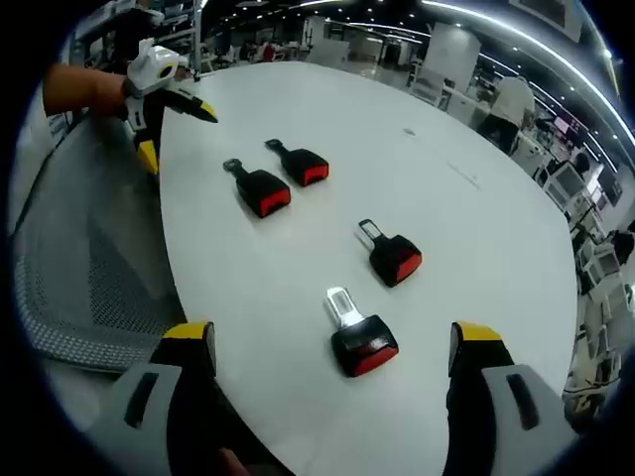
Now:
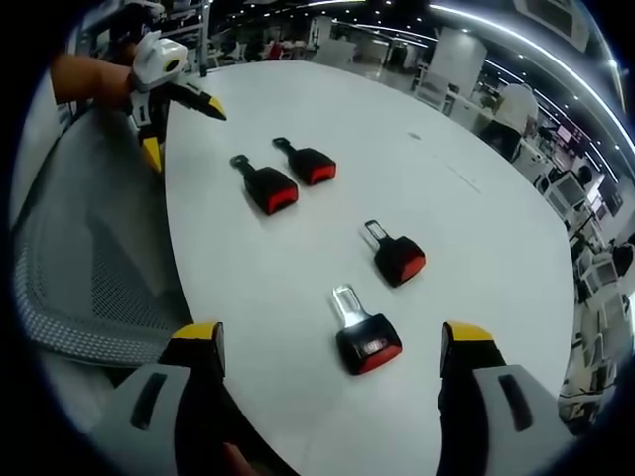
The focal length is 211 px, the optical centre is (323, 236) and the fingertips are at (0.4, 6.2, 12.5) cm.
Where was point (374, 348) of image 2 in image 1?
[370, 350]
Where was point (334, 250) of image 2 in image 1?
[328, 251]
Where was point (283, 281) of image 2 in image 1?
[277, 283]
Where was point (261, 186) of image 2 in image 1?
[252, 190]
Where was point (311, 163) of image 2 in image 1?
[303, 164]
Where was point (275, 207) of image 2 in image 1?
[267, 210]
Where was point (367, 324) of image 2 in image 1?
[362, 326]
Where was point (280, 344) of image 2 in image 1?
[275, 347]
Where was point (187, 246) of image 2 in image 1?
[182, 249]
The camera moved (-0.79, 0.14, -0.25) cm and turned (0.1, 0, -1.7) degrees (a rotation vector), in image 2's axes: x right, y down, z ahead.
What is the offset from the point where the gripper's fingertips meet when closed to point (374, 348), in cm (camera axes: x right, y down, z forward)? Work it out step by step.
Match in image 1: (370, 350)
Lens distortion: too large to triangulate
Depth ≈ 16.5 cm
Right of the camera ≈ 4.6 cm
Down from the camera ≈ 9.9 cm
From the fingertips = (right, down, depth) - fingertips = (4.6, 9.9, 16.5) - (0.4, 6.2, 12.5) = (4.2, 3.7, 4.0) cm
Is that point where the fingertips would close? no
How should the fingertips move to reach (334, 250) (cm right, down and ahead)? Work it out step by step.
Match in image 1: (328, 251)
Lens distortion: small
Corrected for the turn = (328, 251) rotated by (-0.1, 0, 1.7) degrees = (328, 252)
Shift in x = 328 - 334 = -6 px, too small to triangulate
Depth ≈ 25.6 cm
Right of the camera = (x - centre x) · depth / focal length = (334 - 323) · 25.6 / 211 = 1.3 cm
Down from the camera = (y - centre y) · depth / focal length = (250 - 236) · 25.6 / 211 = 1.7 cm
From the fingertips = (right, down, depth) - fingertips = (1.3, 1.7, 25.6) - (0.4, 6.2, 12.5) = (0.9, -4.5, 13.1) cm
Is that point where the fingertips would close? no
